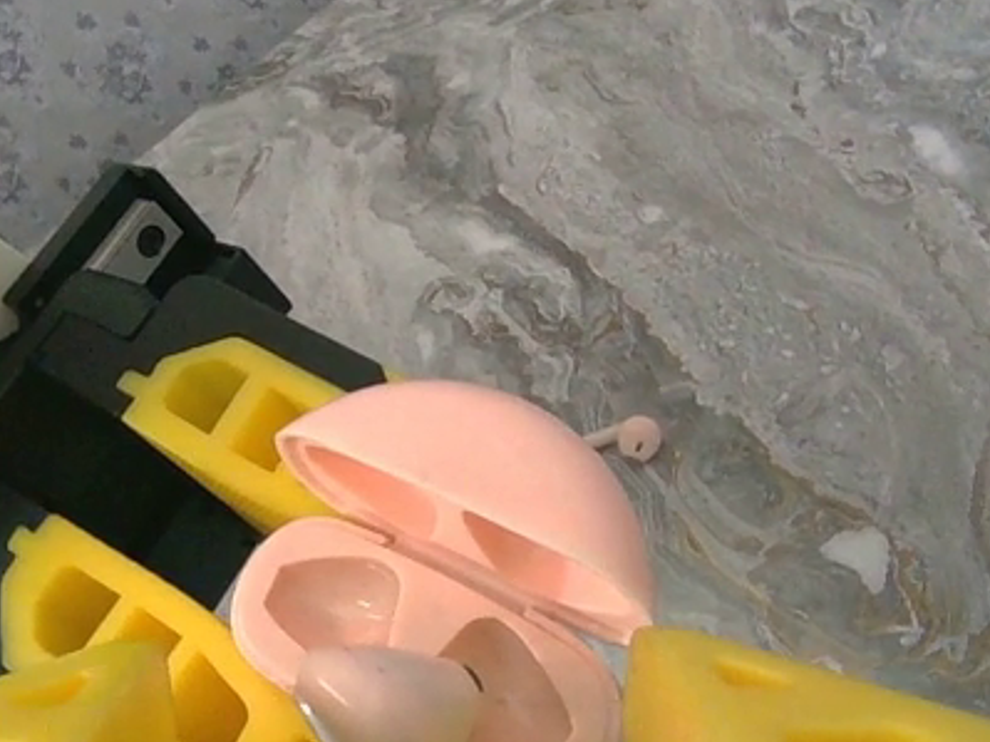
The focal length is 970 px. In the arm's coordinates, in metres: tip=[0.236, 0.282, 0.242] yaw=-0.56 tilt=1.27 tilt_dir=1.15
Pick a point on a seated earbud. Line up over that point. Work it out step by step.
Seated earbud: at (393, 710)
Where the gripper would land: (400, 682)
Error right in the picture ≈ -0.001 m
Error up in the picture ≈ -0.003 m
Picture right, in the arm's axes = (cos(yaw), sin(yaw)) = (cos(-0.56), sin(-0.56)) = (0.847, -0.531)
Picture up, in the arm's axes = (-sin(yaw), cos(yaw)) = (0.531, 0.847)
Move = error right × picture right + error up × picture up = -0.001 × (0.847, -0.531) + (-0.003) × (0.531, 0.847) = (-0.002, -0.002) m
Target = tip + move = (0.236, 0.282) + (-0.002, -0.002) = (0.234, 0.280) m
Length of the move = √((-0.002)² + (-0.002)²) = 0.003 m
Lined up to begin with (within 0.02 m)? 0.003 < 0.02, so yes
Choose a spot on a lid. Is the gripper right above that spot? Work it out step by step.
Lid: at (460, 467)
Where the gripper would land: (400, 682)
Error right in the picture ≈ 0.009 m
Error up in the picture ≈ 0.021 m
Picture right, in the arm's axes = (cos(yaw), sin(yaw)) = (cos(-0.56), sin(-0.56)) = (0.847, -0.531)
Picture up, in the arm's axes = (-sin(yaw), cos(yaw)) = (0.531, 0.847)
Move = error right × picture right + error up × picture up = 0.009 × (0.847, -0.531) + 0.021 × (0.531, 0.847) = (0.019, 0.013) m
Target = tip + move = (0.236, 0.282) + (0.019, 0.013) = (0.255, 0.295) m
Length of the move = √(0.019² + 0.013²) = 0.023 m
Lined up (within 0.02 m)? 0.023 ≥ 0.02, so no
